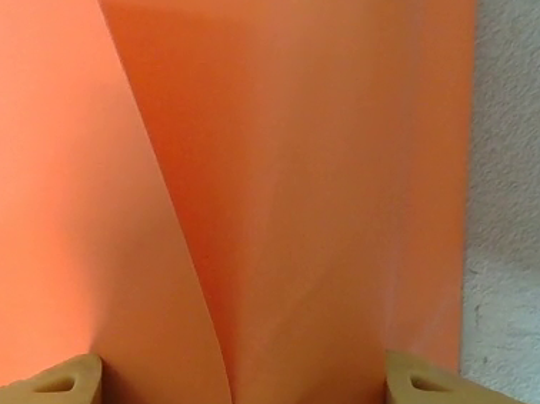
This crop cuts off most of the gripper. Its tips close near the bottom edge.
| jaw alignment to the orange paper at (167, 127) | Left by 1 centimeter, up by 4 centimeters. |
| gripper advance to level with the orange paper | 1 centimeter. |
